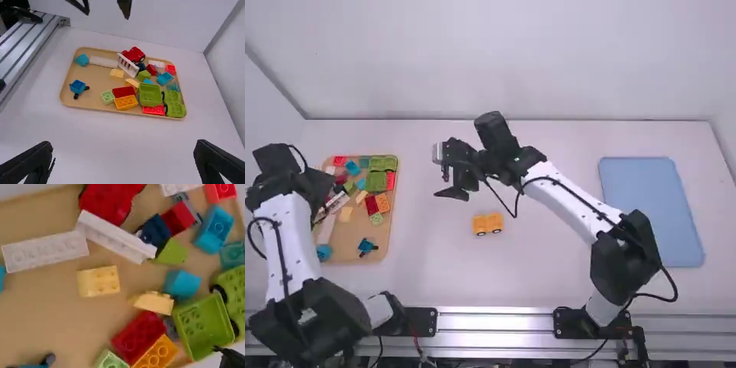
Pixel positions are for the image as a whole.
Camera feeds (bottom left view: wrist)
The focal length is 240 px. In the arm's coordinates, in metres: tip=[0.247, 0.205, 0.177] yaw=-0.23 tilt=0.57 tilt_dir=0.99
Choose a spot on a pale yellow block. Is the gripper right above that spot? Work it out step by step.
Pale yellow block: pixel (99, 281)
Going straight down, the gripper lands at: (66, 316)
Error right in the image ≈ 0.037 m
Error up in the image ≈ 0.042 m
Image right, in the arm's axes = (cos(yaw), sin(yaw)) = (cos(-0.23), sin(-0.23)) = (0.974, -0.228)
Image up, in the arm's axes = (-sin(yaw), cos(yaw)) = (0.228, 0.974)
Move = error right × image right + error up × image up = 0.037 × (0.974, -0.228) + 0.042 × (0.228, 0.974) = (0.046, 0.032) m
Goal = tip + move = (0.247, 0.205) + (0.046, 0.032) = (0.293, 0.237) m
Length of the move = √(0.046² + 0.032²) = 0.056 m
Lined up (within 0.02 m)? 0.056 ≥ 0.02, so no
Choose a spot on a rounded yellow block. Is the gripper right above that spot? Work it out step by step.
Rounded yellow block: pixel (152, 302)
Going straight down, the gripper lands at: (66, 316)
Error right in the image ≈ 0.099 m
Error up in the image ≈ 0.016 m
Image right, in the arm's axes = (cos(yaw), sin(yaw)) = (cos(-0.23), sin(-0.23)) = (0.974, -0.228)
Image up, in the arm's axes = (-sin(yaw), cos(yaw)) = (0.228, 0.974)
Move = error right × image right + error up × image up = 0.099 × (0.974, -0.228) + 0.016 × (0.228, 0.974) = (0.100, -0.007) m
Goal = tip + move = (0.247, 0.205) + (0.100, -0.007) = (0.347, 0.198) m
Length of the move = √(0.100² + (-0.007)²) = 0.100 m
Lined up (within 0.02 m)? 0.100 ≥ 0.02, so no
